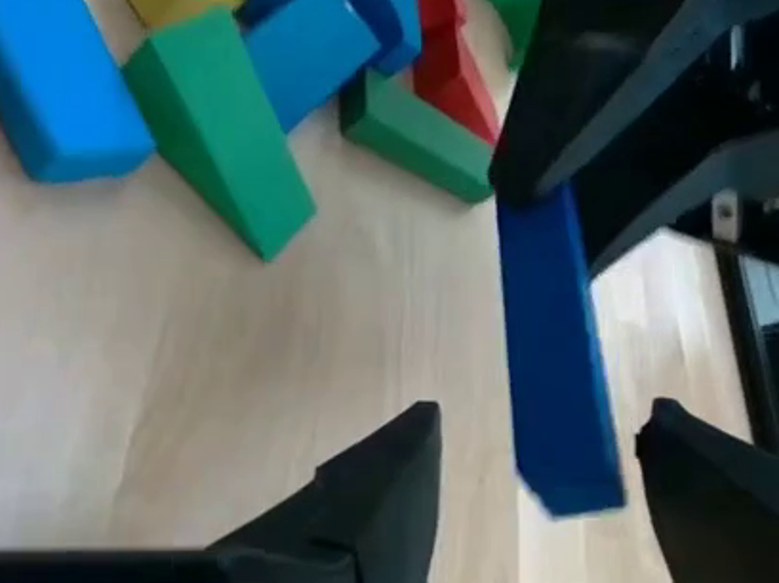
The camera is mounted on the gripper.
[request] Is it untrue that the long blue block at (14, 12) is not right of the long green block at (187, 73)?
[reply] no
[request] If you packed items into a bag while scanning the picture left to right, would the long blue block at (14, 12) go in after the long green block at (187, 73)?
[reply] no
